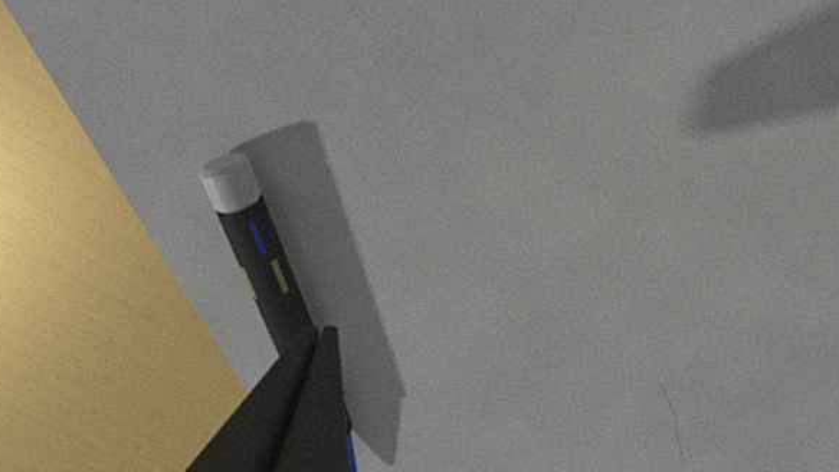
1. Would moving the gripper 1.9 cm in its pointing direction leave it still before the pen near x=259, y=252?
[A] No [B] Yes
[B]
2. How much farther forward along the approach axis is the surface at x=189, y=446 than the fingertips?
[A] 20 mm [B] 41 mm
[B]
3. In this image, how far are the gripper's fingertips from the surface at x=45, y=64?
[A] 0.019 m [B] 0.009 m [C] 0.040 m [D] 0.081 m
[D]
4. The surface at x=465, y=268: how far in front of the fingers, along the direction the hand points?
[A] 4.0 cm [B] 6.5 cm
[A]
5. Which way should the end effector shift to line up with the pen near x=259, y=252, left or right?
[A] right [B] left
[B]
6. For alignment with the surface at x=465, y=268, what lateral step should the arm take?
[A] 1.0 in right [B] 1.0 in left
[A]
